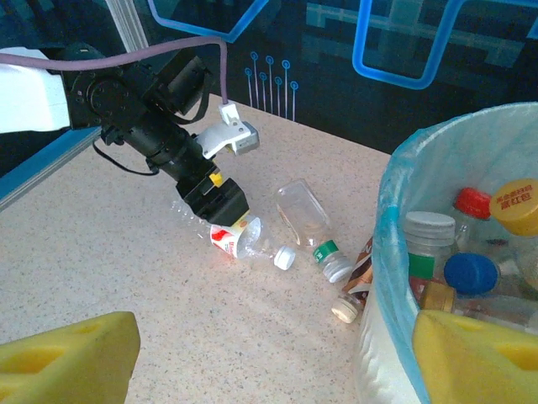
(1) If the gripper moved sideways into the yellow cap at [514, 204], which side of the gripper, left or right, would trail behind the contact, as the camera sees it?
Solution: Left.
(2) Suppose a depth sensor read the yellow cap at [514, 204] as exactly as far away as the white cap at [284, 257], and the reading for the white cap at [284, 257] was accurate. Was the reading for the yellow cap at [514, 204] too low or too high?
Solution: Too high.
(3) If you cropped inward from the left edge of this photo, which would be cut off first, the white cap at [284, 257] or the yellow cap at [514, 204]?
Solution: The white cap.
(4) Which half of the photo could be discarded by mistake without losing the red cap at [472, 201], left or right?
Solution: Left.
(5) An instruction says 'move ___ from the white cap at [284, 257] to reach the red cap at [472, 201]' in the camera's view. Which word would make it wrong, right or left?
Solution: Left.
